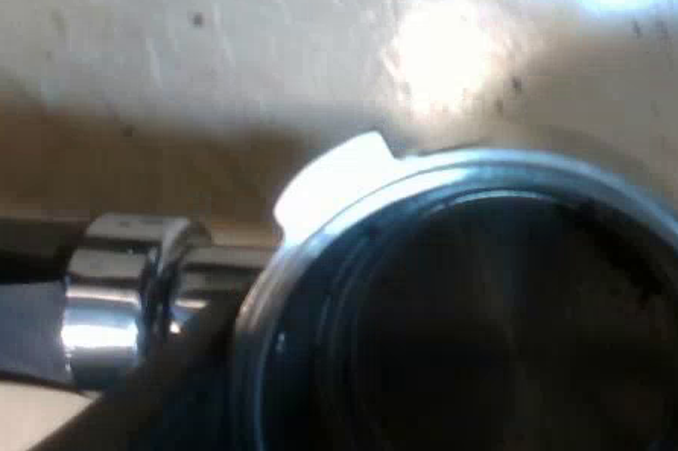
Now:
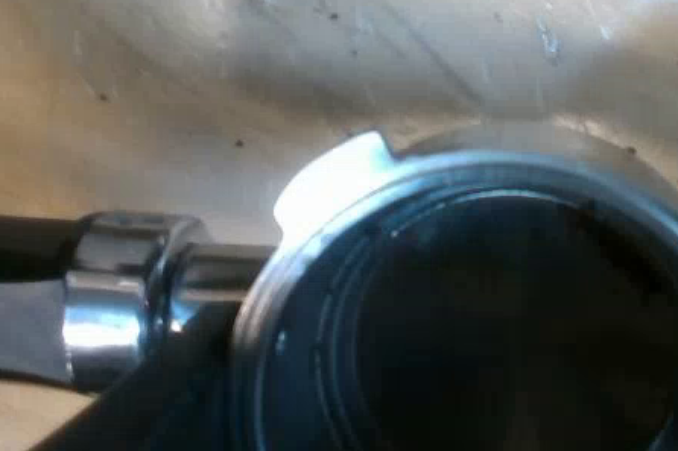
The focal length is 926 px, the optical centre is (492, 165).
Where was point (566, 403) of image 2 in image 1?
moved
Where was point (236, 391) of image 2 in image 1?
on the gripper
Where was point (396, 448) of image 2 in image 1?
moved
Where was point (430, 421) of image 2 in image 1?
moved
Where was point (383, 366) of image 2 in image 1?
moved
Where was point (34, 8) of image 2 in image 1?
out of view
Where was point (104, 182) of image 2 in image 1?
out of view
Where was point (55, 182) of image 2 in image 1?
out of view
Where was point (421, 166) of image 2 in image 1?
moved
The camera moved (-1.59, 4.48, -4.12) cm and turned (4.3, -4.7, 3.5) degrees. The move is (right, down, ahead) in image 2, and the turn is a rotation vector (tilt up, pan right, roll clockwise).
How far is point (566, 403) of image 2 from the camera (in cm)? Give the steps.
Match in image 1: it moved, so can't triangulate
Depth ≈ 13.1 cm
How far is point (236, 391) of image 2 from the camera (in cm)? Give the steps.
Match in image 1: it moves with the camera, so can't triangulate
Depth ≈ 10.1 cm
